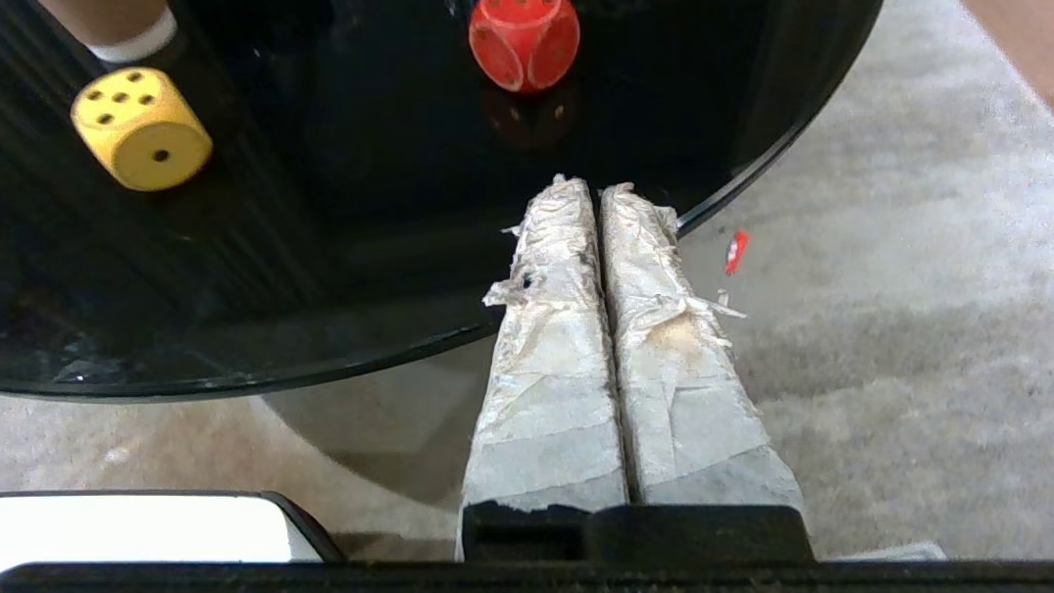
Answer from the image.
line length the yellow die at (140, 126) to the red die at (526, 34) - 0.21 m.
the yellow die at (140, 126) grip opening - 0.05 m.
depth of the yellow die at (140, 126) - 0.33 m.
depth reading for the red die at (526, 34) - 0.35 m.
